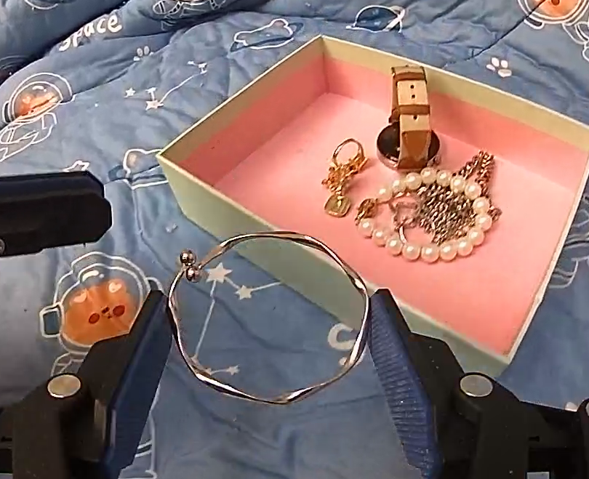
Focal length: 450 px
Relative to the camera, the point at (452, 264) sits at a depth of 8.8 inches.
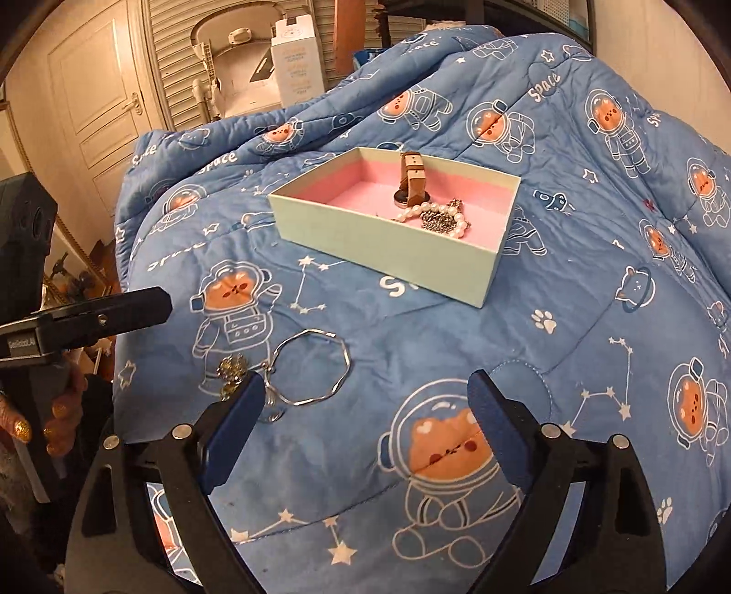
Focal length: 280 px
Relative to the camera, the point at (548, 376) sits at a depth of 5.9 inches.
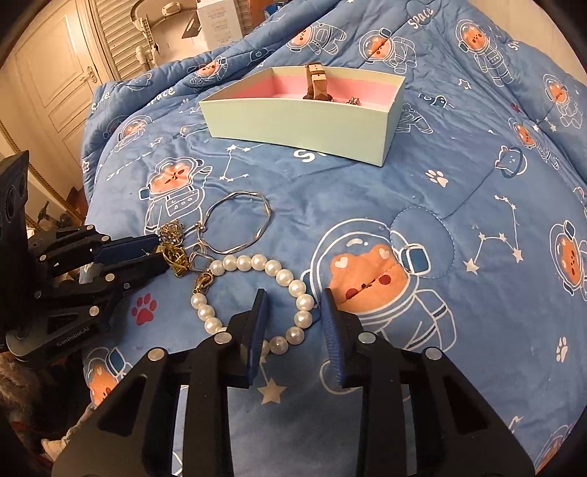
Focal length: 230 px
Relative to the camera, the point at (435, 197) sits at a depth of 5.9 inches.
